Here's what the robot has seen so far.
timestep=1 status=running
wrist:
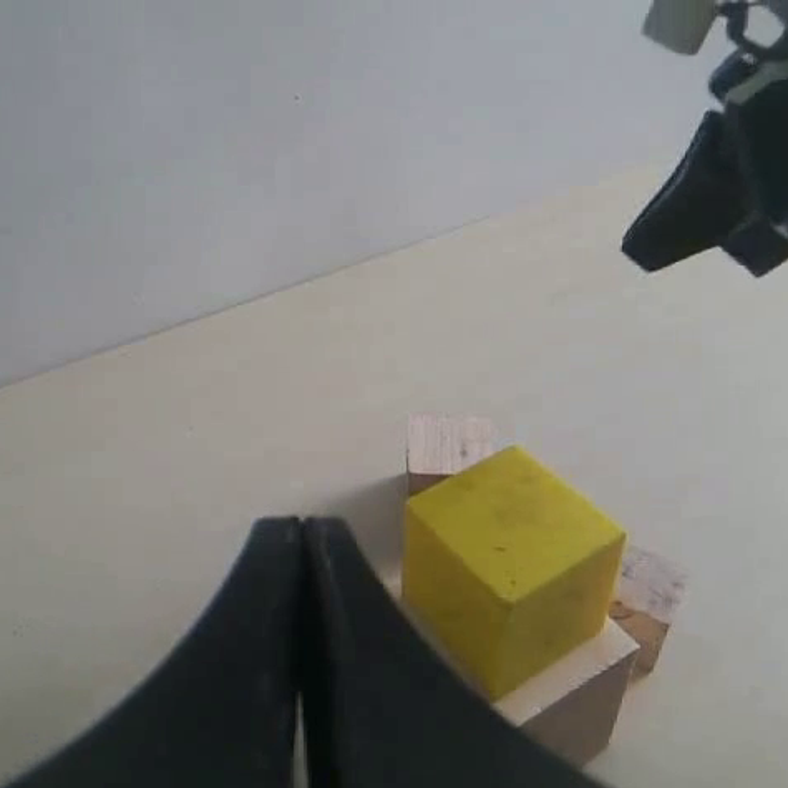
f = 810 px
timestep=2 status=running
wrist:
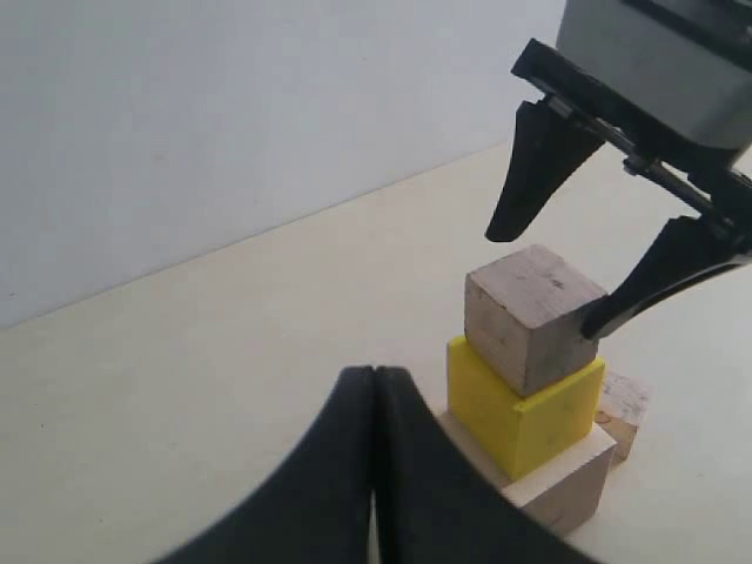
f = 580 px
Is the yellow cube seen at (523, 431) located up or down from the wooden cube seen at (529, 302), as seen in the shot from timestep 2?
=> down
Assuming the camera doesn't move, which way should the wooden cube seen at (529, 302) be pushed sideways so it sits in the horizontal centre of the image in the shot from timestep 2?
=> left
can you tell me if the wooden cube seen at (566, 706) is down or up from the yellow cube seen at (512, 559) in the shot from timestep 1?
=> down
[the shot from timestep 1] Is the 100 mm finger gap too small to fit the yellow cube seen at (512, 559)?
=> No
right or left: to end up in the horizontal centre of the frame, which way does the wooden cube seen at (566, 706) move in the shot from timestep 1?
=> left
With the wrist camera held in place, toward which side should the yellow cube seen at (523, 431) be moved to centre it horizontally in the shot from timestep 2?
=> left
